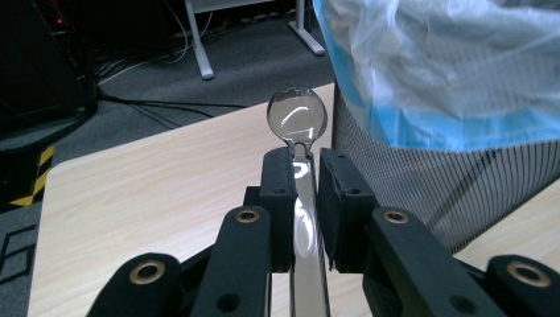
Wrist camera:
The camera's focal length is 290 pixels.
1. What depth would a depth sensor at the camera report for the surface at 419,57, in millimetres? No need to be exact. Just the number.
142
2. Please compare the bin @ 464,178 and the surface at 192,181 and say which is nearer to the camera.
bin @ 464,178
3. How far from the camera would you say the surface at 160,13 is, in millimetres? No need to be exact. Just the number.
1554
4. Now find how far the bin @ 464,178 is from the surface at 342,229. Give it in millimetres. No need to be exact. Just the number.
167
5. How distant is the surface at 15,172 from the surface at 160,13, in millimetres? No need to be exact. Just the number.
1044
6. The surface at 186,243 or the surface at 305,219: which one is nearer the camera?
surface at 305,219
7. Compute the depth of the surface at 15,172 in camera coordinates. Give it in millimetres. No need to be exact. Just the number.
1278
